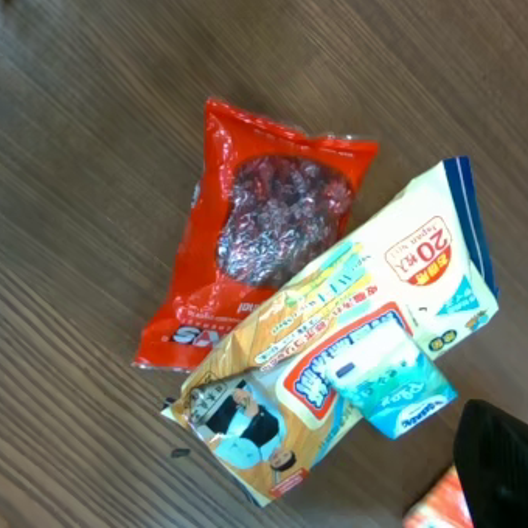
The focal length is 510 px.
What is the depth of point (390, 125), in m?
0.319
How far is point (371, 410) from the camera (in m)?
0.300
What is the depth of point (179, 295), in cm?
28.7
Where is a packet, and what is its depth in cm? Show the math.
Position in the image: (406, 277)
Endpoints: (214, 450), (479, 223)
Apparent span = sqrt((479 - 214)^2 + (450 - 223)^2) = 349 px
Physical span ≈ 20.1 cm
Depth = focal length * physical span / apparent span = 510 * 20.1 / 349 = 29.4 cm
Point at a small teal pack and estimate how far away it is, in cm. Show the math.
Position in the image: (384, 375)
Endpoints: (359, 407), (423, 353)
Apparent span = sqrt((423 - 359)^2 + (407 - 353)^2) = 84 px
Physical span ≈ 4.9 cm
Depth = focal length * physical span / apparent span = 510 * 4.9 / 84 = 29.8 cm
